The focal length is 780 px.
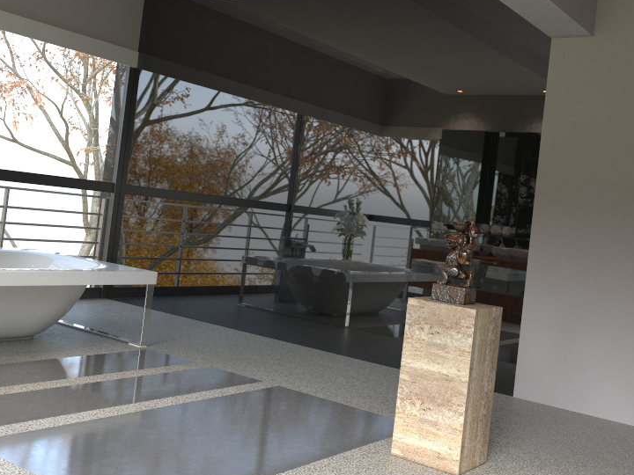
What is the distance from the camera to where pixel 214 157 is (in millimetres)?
6642

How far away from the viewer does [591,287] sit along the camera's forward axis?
4.75 meters

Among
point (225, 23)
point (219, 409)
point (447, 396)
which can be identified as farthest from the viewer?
point (225, 23)

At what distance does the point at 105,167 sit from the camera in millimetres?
11441

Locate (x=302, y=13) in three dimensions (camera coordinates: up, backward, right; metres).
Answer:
(1.79, -6.15, -0.12)

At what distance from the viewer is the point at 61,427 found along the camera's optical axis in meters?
3.36

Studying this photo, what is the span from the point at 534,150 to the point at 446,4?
1.26 meters

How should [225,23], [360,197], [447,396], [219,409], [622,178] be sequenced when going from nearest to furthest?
[447,396], [219,409], [622,178], [360,197], [225,23]

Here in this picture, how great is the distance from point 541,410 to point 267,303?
2356mm

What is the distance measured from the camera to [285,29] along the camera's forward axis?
624 cm

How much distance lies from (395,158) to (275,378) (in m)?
1.83

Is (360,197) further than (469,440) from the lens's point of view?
Yes

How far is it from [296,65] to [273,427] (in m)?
3.33

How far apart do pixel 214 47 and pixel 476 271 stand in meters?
3.09

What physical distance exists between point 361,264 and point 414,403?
92.9 inches

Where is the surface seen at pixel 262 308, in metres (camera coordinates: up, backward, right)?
(-0.56, -6.26, -0.43)

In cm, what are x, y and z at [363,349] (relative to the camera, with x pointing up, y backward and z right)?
(-81, -569, 33)

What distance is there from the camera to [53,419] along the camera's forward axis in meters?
3.47

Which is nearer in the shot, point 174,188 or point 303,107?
point 303,107

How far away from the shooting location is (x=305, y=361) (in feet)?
17.7

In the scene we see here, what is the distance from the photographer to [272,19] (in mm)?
6328

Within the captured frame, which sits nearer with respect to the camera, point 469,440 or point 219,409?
point 469,440

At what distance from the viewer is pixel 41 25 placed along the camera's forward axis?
6436 mm
